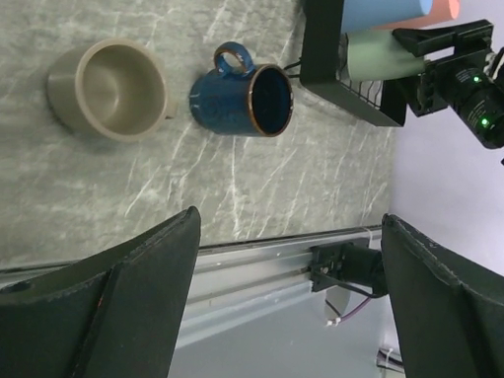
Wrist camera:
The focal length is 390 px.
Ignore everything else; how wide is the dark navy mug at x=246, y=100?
Somewhere near 8.5 cm.
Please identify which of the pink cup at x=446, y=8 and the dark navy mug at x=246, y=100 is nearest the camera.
Should be the dark navy mug.
